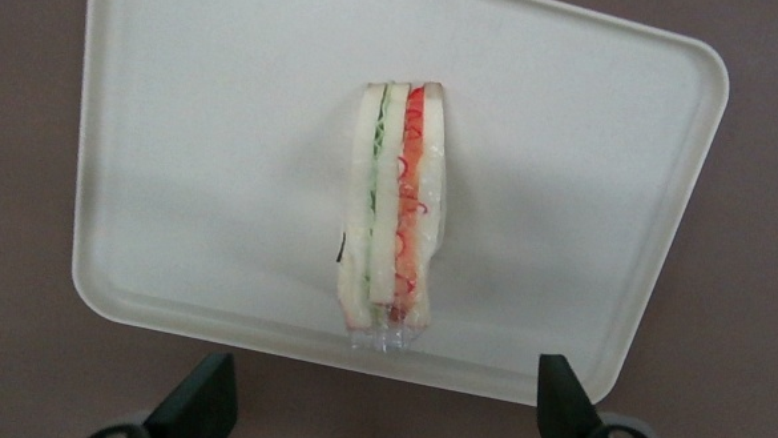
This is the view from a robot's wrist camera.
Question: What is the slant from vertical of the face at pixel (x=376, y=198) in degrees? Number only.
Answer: 68

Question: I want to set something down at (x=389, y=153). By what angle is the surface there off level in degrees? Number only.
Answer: 38

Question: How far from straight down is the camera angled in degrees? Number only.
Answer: 19

